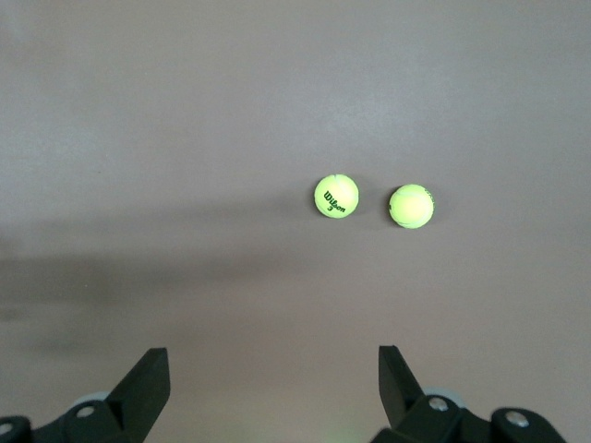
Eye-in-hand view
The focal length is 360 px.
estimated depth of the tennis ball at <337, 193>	20.6 inches
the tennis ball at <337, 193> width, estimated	2.5 inches
